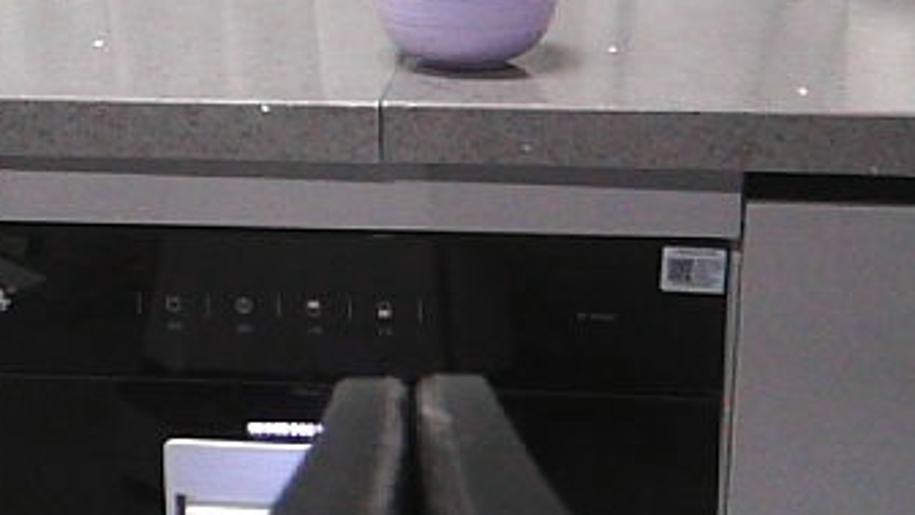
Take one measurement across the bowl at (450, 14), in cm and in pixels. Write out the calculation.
Real size ≈ 11.4 cm
Edge pixels: (379, 14), (551, 14)
Size in pixels = 551 − 379 = 172 px
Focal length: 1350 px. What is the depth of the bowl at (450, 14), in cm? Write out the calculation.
Distance = focal length × real size / size in pixels = 1350 × 11.4 / 172 = 89.5 cm
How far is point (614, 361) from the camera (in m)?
0.89
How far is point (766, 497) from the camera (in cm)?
89.9
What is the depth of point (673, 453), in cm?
89.9
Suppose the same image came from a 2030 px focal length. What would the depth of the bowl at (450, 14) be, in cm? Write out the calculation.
Distance = focal length × real size / size in pixels = 2030 × 11.4 / 172 = 134.5 cm
